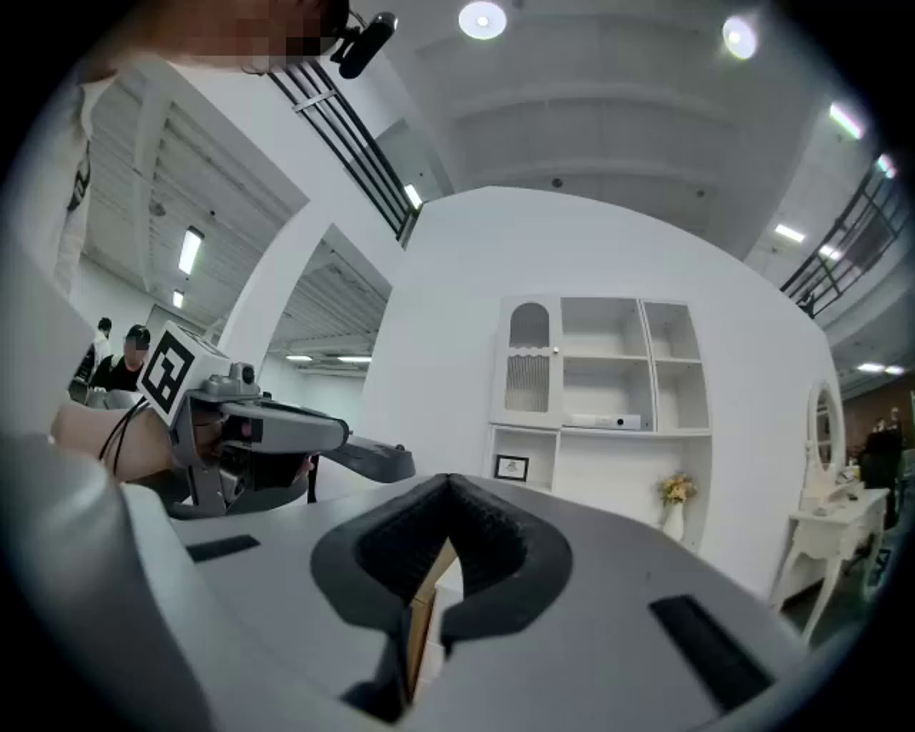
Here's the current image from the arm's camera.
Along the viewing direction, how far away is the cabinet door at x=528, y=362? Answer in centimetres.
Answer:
roughly 92.3 centimetres
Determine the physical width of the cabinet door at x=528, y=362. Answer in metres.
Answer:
roughly 0.283 metres
